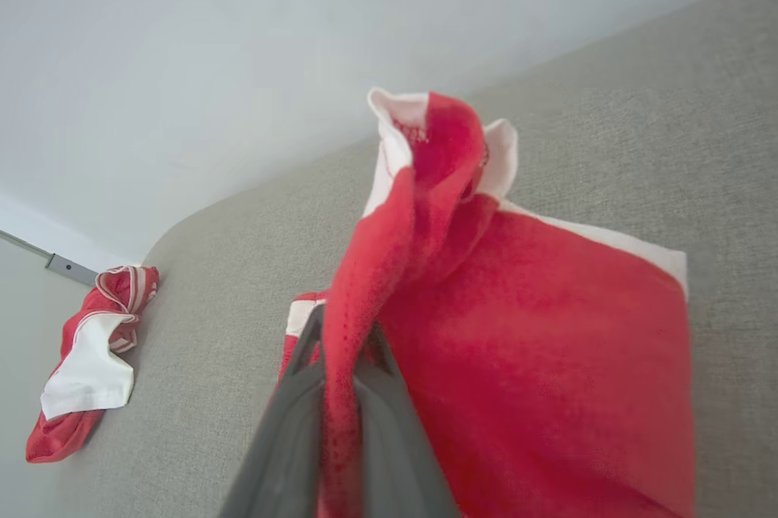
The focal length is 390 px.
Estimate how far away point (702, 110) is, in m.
0.18
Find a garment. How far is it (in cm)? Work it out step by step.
Position in the image: (88, 385)
Endpoints: (66, 456), (127, 266)
Apparent size = √((127 - 66)² + (456 - 266)²) = 200 px
Real size ≈ 23.0 cm
Distance from the camera = focal length × real size / apparent size = 390 × 23.0 / 200 = 44.9 cm
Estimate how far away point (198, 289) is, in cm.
46.7
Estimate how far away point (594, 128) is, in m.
0.22
